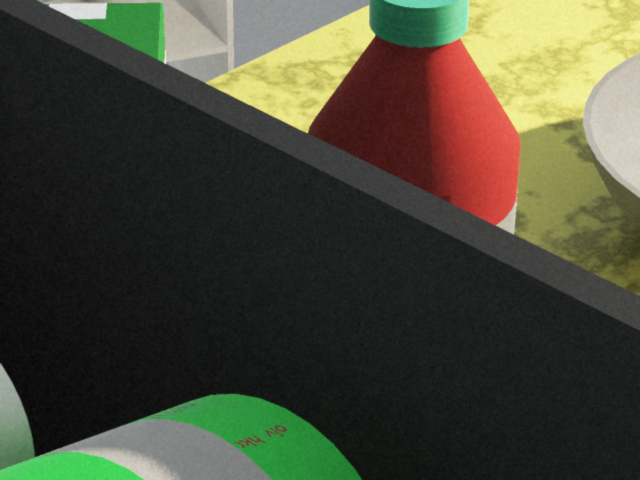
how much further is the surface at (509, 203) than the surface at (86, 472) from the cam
about 0.245 m
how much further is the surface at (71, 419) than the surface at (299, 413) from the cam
about 0.077 m
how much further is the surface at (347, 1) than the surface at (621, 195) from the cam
about 2.149 m
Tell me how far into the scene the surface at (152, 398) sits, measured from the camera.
about 0.510 m
